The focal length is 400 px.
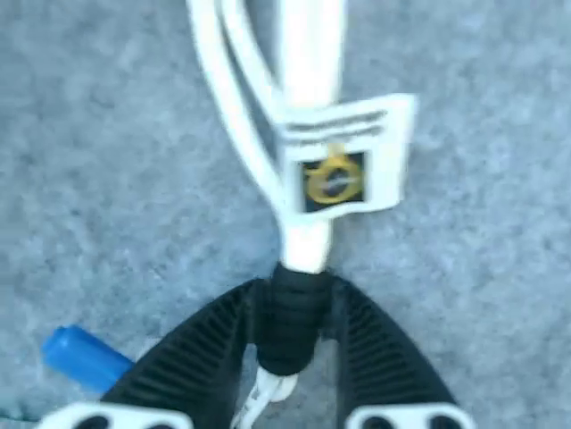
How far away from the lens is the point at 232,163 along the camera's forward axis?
0.11m

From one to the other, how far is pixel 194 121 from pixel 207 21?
0.02 meters

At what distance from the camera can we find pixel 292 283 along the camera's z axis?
106 millimetres

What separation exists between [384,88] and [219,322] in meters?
0.07

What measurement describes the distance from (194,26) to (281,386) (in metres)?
0.11

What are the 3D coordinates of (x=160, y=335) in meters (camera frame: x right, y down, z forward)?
(-0.044, 0.039, 0.130)

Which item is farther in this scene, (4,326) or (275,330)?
(4,326)

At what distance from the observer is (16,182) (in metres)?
0.12

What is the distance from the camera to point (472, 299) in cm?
11.6

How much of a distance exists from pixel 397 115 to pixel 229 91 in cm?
4.1

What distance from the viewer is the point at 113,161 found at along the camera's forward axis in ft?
0.36

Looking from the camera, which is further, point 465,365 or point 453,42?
point 465,365

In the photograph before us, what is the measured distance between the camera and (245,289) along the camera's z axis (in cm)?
11.2

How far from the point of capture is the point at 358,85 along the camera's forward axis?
3.90 inches

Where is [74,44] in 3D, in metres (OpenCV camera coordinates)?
(-0.056, -0.043, 0.101)

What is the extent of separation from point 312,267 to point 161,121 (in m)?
0.06

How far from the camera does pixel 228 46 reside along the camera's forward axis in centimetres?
9.8

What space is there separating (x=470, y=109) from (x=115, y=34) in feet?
0.29

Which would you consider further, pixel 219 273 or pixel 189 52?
pixel 219 273

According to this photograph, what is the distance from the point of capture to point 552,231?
10.8 cm

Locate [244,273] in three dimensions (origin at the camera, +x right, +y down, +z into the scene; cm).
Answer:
(-1.5, 1.8, 11.9)
